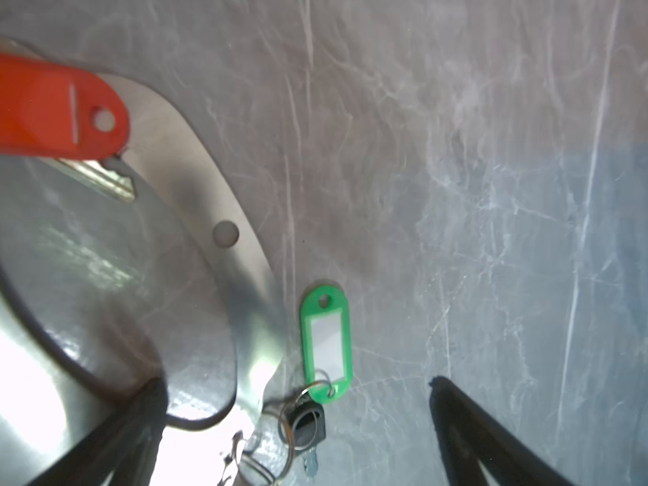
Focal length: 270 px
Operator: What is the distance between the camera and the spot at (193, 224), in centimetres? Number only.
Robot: 9
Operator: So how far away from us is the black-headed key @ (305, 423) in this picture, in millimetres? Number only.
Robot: 121
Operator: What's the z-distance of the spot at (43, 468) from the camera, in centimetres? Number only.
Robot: 8
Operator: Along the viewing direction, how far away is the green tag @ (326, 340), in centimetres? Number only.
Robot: 12
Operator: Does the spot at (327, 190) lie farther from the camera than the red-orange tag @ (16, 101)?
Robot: Yes.
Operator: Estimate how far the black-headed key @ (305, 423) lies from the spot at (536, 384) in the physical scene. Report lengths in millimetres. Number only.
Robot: 176
